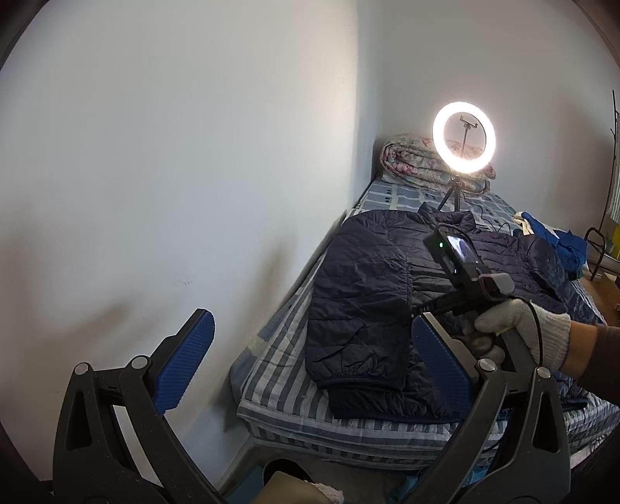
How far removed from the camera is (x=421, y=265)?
543mm

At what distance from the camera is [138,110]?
0.11 m

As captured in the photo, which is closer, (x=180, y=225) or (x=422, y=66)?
(x=180, y=225)

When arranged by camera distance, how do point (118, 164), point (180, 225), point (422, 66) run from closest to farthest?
point (118, 164) → point (180, 225) → point (422, 66)

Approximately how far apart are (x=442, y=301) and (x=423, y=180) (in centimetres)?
129.3

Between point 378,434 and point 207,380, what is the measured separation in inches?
8.98

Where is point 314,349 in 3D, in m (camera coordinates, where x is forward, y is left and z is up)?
(0.331, -0.004, -0.156)

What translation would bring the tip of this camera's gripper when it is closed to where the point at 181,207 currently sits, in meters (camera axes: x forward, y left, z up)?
(0.052, 0.112, 0.067)

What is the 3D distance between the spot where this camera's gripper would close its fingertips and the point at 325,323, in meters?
0.27

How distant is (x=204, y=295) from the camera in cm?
23.3

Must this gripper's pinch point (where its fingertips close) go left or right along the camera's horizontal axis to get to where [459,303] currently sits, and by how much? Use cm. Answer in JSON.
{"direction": "right", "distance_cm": 14.8}

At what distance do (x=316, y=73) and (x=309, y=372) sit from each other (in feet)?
1.65

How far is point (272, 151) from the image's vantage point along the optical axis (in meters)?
0.31

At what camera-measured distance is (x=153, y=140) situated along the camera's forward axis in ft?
0.44

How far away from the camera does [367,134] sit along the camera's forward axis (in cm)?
102.3

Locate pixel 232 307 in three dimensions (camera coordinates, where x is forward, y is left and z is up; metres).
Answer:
(0.290, 0.102, -0.081)

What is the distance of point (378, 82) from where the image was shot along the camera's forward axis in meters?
1.11

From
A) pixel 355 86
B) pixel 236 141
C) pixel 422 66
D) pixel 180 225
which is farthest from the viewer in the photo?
pixel 422 66

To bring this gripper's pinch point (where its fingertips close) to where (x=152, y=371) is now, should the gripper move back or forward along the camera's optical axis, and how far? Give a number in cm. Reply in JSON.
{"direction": "back", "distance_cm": 6.9}

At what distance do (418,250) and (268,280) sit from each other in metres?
0.43

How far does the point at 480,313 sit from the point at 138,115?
13.25 inches

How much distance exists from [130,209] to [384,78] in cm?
181.9

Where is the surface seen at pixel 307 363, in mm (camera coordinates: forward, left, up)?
(306, 6, -166)

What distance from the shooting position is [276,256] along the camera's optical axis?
39.3 centimetres

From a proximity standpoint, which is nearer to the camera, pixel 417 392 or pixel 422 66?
pixel 417 392

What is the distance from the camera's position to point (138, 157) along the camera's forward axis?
0.13 metres
